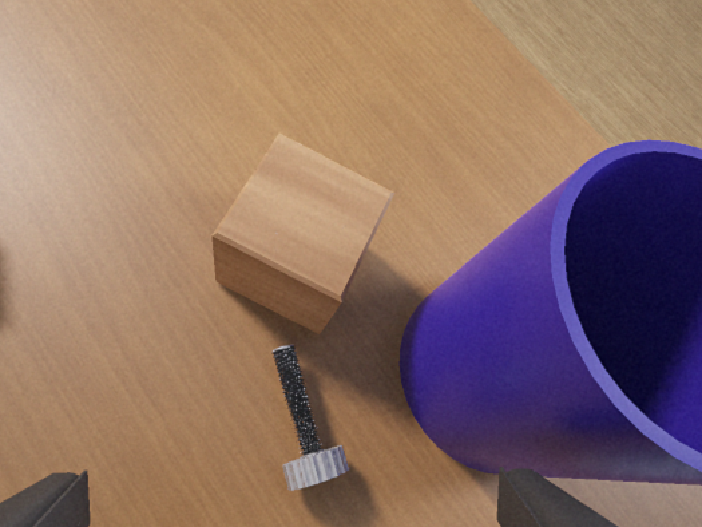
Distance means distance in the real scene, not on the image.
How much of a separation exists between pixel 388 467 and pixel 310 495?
0.089ft

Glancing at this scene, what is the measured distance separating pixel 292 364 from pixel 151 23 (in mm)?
158

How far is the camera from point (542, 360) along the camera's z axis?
0.323ft

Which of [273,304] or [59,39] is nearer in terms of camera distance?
[273,304]

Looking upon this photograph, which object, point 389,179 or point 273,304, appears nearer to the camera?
point 273,304

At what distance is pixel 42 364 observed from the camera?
15.1cm

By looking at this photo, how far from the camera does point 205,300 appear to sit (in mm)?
170

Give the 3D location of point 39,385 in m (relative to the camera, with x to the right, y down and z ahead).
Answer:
(-0.096, 0.038, 0.149)

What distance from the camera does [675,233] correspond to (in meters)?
0.135

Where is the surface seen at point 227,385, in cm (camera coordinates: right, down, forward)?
(-4.1, 4.0, 16.1)

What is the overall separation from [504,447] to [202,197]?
0.435 feet

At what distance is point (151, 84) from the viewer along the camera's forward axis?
0.197m

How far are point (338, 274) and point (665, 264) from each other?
0.094 metres

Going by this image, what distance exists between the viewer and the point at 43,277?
161mm

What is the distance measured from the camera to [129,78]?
19.6 cm

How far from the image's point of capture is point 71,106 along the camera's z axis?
0.610ft
